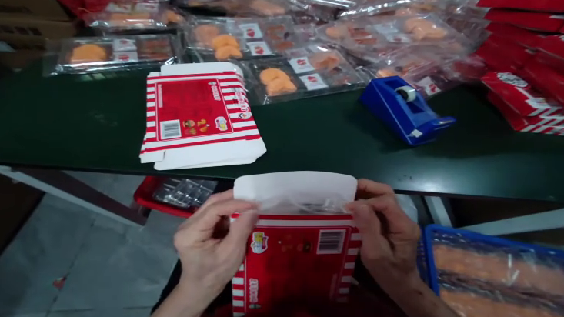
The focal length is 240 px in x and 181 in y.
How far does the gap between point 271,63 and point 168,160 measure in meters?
0.311

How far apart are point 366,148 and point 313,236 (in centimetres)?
27.2

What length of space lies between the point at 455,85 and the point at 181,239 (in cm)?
59.3

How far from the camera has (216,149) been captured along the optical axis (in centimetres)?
32.7

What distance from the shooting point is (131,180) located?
3.607 ft

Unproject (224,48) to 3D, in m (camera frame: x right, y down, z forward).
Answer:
(-0.117, -0.296, 0.460)

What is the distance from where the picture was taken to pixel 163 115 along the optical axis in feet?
1.158

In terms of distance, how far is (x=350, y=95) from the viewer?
1.491ft

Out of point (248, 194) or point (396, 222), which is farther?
point (248, 194)

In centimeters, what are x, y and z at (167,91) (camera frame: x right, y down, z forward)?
(-18.7, -14.6, 38.4)

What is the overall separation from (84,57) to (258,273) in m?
0.552

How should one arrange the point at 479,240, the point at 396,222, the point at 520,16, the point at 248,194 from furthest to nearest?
the point at 479,240 → the point at 520,16 → the point at 248,194 → the point at 396,222

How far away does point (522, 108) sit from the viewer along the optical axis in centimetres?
40.5

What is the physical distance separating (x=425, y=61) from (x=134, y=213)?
3.315 ft

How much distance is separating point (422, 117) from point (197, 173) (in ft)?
1.144

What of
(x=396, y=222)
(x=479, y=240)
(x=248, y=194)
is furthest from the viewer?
(x=479, y=240)

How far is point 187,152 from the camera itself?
1.058 feet

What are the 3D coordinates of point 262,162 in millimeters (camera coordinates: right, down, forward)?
(-31, 7, 394)

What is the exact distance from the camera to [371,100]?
418mm

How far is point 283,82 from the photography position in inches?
16.93

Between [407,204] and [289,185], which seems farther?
[407,204]

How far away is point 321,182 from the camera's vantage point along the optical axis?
0.856 ft

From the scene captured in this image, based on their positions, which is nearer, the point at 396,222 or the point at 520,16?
the point at 396,222
